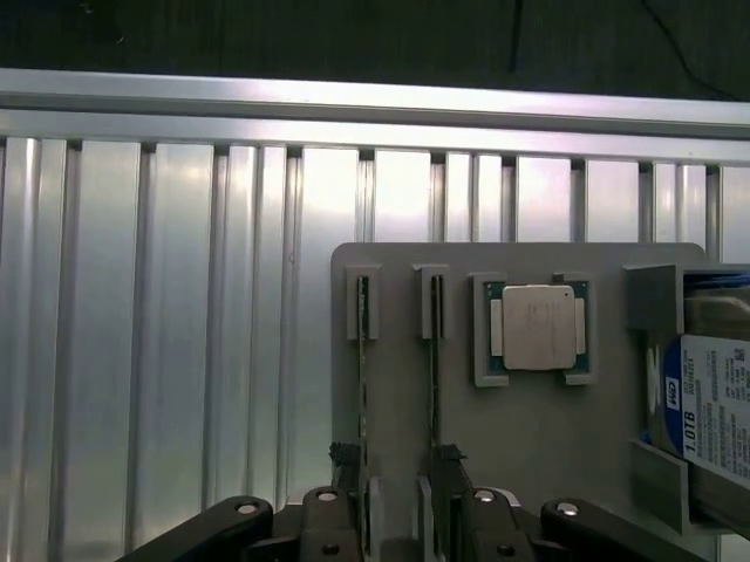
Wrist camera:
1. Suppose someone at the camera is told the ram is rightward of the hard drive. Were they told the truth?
No.
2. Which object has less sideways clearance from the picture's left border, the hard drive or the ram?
The ram.
